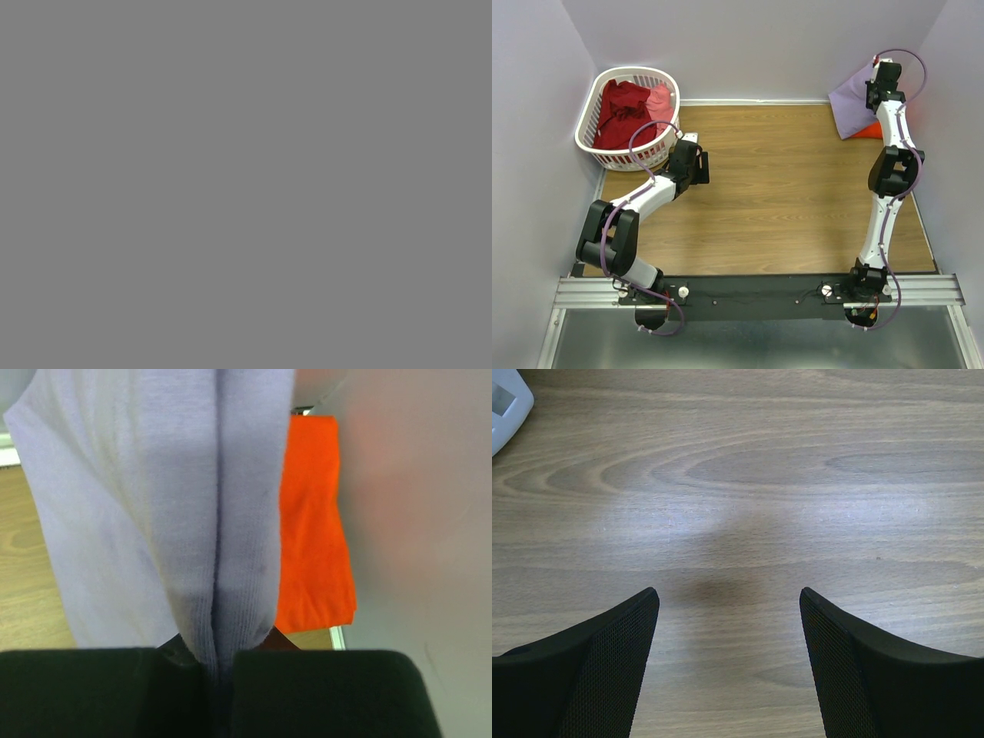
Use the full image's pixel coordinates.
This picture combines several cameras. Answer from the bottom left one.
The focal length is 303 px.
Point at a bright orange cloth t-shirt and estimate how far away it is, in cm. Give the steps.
Position in the image: (311, 523)
Edges: (314, 629), (323, 417)
Size in the image = √((323 − 314)² + (629 − 417)²) = 212 px
Actual size ≈ 20.5 cm
Depth = focal length × actual size / size in the image = 303 × 20.5 / 212 = 29.3 cm
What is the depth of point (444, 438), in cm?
19.7
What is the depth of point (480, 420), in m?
0.175
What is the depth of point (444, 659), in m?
0.235
